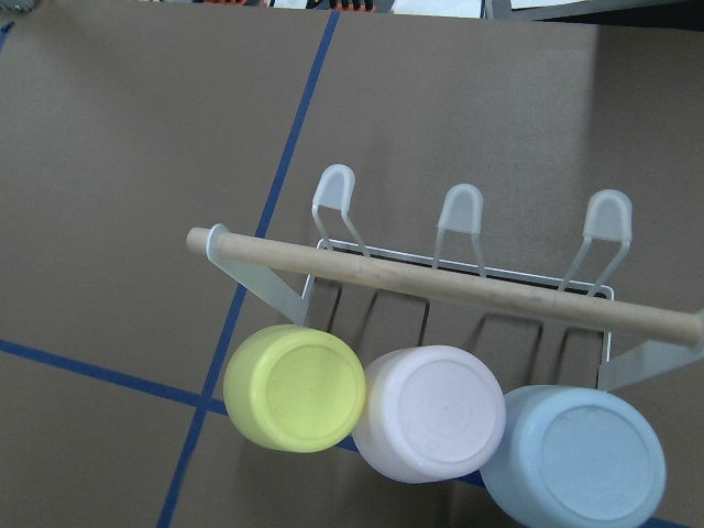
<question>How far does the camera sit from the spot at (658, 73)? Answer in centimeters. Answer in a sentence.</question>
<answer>The estimated depth of the spot at (658, 73) from the camera is 43.1 cm.</answer>
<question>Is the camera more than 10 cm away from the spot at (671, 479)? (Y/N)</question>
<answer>Y.</answer>
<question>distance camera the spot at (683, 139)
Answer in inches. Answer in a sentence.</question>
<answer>The spot at (683, 139) has a depth from the camera of 16.1 in.</answer>
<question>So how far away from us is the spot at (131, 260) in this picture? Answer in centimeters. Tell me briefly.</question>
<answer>The spot at (131, 260) is at a depth of 46.7 cm.</answer>
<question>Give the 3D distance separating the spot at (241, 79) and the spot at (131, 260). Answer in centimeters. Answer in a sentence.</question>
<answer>A straight line from the spot at (241, 79) to the spot at (131, 260) would be 20.9 cm long.</answer>
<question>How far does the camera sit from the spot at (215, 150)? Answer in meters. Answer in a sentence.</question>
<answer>The spot at (215, 150) has a depth from the camera of 0.491 m.</answer>
